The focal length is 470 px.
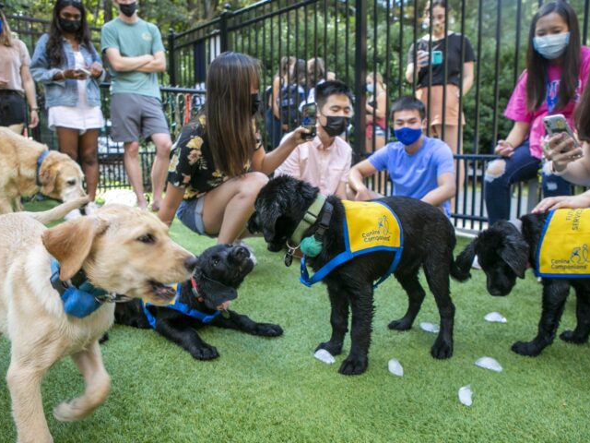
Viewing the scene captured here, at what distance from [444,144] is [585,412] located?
2.49 m

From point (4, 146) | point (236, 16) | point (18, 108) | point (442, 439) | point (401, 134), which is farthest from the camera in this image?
point (236, 16)

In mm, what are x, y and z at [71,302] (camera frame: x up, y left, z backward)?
(-280, 776, -1657)

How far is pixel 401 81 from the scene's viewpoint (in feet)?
17.9

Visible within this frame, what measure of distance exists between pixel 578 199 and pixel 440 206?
1.28m

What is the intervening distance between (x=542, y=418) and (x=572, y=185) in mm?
2385

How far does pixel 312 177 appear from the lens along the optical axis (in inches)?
173

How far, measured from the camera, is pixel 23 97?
20.3ft

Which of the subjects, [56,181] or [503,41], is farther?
[503,41]

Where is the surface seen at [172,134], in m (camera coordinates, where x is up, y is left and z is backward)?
(1.56, 2.18, -8.51)

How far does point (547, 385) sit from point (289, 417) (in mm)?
1277

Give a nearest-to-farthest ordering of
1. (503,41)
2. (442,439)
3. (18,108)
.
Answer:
(442,439) < (18,108) < (503,41)

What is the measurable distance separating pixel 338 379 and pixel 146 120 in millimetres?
4416

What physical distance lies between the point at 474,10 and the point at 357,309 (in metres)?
18.8

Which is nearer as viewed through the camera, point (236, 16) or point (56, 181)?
point (56, 181)

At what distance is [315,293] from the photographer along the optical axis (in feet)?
11.8

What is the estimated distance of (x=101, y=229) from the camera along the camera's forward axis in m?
1.68

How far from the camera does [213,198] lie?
12.6 ft

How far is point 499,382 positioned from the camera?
2.30 metres

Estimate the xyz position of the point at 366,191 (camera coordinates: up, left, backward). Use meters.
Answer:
(0.26, -0.62, -4.09)

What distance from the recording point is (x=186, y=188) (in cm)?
388

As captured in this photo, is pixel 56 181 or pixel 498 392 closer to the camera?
pixel 498 392

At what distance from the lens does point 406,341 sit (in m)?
2.80
